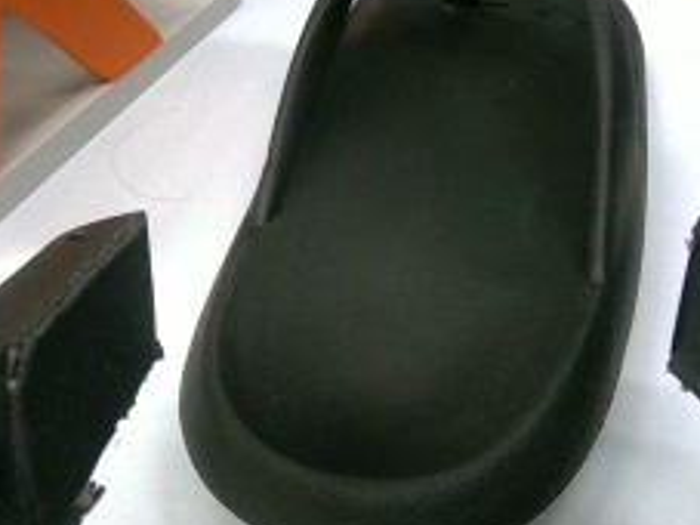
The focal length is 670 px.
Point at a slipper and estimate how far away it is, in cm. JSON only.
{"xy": [408, 347], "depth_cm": 14.1}
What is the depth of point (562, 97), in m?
0.215
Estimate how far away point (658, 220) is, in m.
0.197
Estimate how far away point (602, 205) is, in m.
0.150
